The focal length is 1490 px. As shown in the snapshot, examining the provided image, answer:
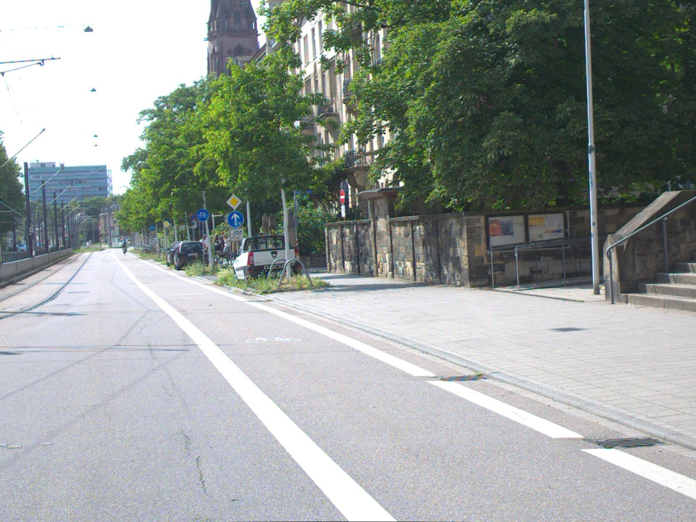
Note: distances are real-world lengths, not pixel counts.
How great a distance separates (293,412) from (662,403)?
3.19 m

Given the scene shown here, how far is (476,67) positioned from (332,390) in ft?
62.5

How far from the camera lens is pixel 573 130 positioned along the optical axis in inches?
1293

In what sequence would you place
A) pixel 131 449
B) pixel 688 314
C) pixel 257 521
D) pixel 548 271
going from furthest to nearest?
pixel 548 271
pixel 688 314
pixel 131 449
pixel 257 521

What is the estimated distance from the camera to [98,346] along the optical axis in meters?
20.6

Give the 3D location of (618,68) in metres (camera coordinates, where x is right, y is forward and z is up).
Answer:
(6.10, 33.63, 4.32)

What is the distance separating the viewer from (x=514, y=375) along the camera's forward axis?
15690mm

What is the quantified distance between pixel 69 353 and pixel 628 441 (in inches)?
406

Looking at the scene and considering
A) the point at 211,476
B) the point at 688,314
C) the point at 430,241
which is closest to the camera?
the point at 211,476

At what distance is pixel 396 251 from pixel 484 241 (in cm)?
1108

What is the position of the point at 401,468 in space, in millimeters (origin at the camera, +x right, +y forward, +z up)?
(353, 9865, -1361)

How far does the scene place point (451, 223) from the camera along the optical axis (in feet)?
121

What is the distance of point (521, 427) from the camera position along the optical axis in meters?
11.9

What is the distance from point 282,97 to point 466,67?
29.5 feet

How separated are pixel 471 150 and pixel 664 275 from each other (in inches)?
354

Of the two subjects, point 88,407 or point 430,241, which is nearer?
point 88,407

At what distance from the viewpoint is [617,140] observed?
3393 centimetres

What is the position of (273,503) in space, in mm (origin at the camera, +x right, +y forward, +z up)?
(-434, 8686, -1402)

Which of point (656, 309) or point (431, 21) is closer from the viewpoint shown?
point (656, 309)

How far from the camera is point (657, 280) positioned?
82.8ft

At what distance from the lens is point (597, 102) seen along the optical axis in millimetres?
33906

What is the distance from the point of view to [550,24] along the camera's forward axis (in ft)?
104
